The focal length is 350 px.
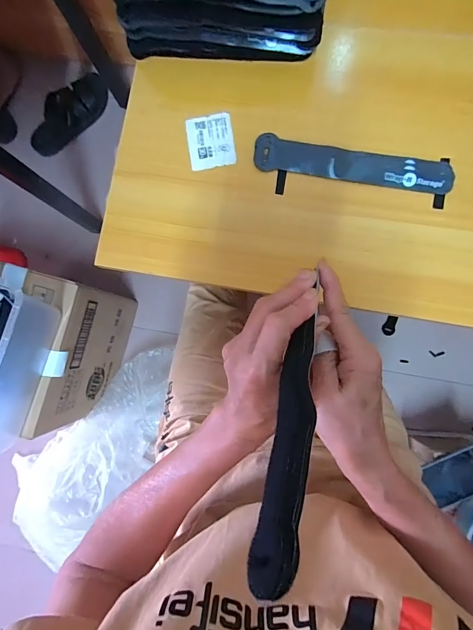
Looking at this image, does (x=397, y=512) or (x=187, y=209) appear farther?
(x=187, y=209)

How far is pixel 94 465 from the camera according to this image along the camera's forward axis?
82.6cm

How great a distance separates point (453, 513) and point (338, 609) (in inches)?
22.98

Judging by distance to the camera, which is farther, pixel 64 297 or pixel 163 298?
pixel 163 298

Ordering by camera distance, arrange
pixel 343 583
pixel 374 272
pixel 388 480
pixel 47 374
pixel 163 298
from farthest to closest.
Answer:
pixel 163 298
pixel 47 374
pixel 374 272
pixel 388 480
pixel 343 583

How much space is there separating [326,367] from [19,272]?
581 mm

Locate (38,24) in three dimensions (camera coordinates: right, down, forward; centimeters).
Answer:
(-50.1, -73.4, 87.3)

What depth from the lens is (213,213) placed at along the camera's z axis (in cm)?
36.5

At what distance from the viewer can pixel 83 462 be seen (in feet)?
2.68

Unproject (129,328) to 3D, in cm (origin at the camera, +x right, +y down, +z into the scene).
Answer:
(-27.1, 3.4, 87.2)

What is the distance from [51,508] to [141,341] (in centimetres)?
41.6

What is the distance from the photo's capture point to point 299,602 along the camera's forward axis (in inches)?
8.14

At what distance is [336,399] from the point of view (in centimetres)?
24.0

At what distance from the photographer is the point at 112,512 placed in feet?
1.00

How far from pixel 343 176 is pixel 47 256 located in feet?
2.81

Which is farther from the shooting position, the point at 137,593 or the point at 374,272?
the point at 374,272

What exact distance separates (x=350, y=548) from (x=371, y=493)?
0.04 metres

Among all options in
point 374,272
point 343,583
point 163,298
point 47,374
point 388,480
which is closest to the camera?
point 343,583

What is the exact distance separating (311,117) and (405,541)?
1.297 ft

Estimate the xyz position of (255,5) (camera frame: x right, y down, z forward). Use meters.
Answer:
(0.017, -0.287, 0.320)

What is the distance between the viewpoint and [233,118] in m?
0.37

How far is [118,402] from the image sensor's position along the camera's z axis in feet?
2.52

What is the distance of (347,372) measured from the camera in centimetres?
24.4
